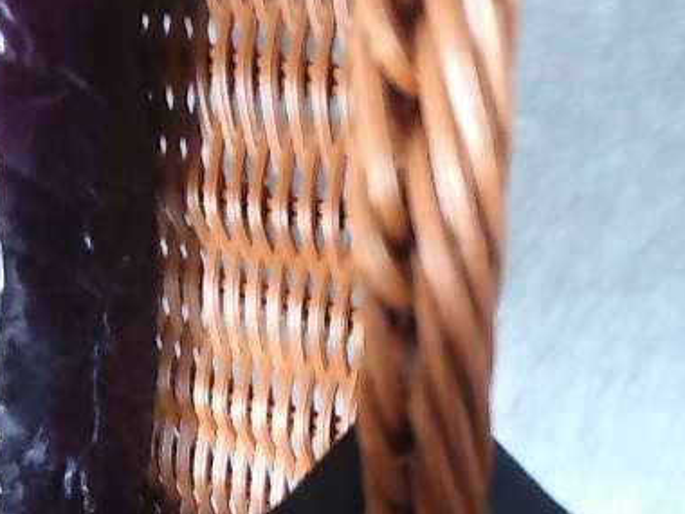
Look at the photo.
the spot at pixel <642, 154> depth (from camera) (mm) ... 251
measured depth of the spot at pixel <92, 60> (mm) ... 165
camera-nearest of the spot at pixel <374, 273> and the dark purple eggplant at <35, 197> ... spot at pixel <374, 273>
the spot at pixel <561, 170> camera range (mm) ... 262
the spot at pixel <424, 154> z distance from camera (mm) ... 80
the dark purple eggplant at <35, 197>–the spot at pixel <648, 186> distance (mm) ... 180
